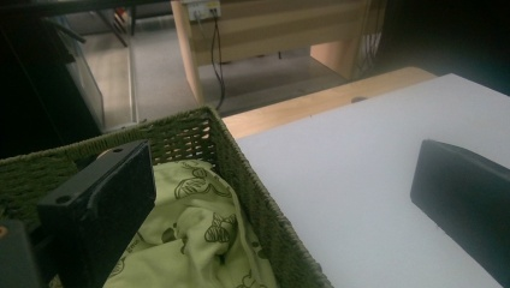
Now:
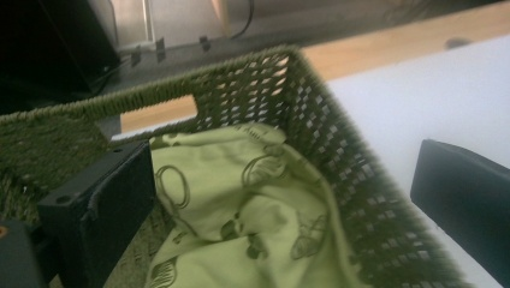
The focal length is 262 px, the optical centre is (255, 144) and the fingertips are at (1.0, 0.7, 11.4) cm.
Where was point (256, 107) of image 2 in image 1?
[193, 148]
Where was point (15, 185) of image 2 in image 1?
[6, 214]
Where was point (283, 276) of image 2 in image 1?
[197, 253]
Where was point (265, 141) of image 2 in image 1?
[192, 167]
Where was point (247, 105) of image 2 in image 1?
[184, 147]
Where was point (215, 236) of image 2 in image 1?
[158, 240]
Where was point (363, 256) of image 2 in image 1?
[260, 238]
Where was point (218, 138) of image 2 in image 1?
[160, 168]
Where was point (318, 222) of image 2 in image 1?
[228, 218]
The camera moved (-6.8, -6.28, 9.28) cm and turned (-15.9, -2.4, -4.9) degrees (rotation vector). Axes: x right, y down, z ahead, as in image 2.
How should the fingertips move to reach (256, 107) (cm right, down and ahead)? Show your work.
Match in image 1: (193, 148)
Lens distortion: small
Without the rotation = (193, 148) rotated by (15.9, 2.4, 4.9) degrees = (205, 69)
Shift in x = 205 - 256 = -51 px
Pixels from centre = 205 - 255 = -50 px
Depth = (focal length * move right - pixels from centre * move ahead) / shift = (262 * (-6.8) - (-50) * 9.28) / (-51) = (-1781.6 - (-464)) / (-51) = -1317.6 / (-51) = 25.8 cm
Right of the camera = (x - centre x) * depth / focal length = (256 - 255) * 25.8 / 262 = 0.1 cm
Down from the camera = (y - centre y) * depth / focal length = (107 - 144) * 25.8 / 262 = -3.6 cm
Offset = (right, down, depth) - fingertips = (0.1, -3.6, 25.8) - (1.0, 0.7, 11.4) = (-0.9, -4.3, 14.4) cm
Between the fingers? no
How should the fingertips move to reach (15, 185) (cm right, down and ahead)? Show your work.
Match in image 1: (6, 214)
Lens distortion: small
Without the rotation = (6, 214) rotated by (15.9, 2.4, 4.9) degrees = (30, 119)
Shift in y = 119 - 185 = -66 px
Pixels from centre = 119 - 144 = -25 px
Depth = (focal length * move down - pixels from centre * move ahead) / shift = (262 * (-6.28) - (-25) * 9.28) / (-66) = (-1645.36 - (-232)) / (-66) = -1413.36 / (-66) = 21.4 cm
Right of the camera: about -19.8 cm
Down from the camera: about 3.4 cm
Offset = (right, down, depth) - fingertips = (-19.8, 3.4, 21.4) - (1.0, 0.7, 11.4) = (-20.8, 2.7, 10.0) cm
Between the fingers? no
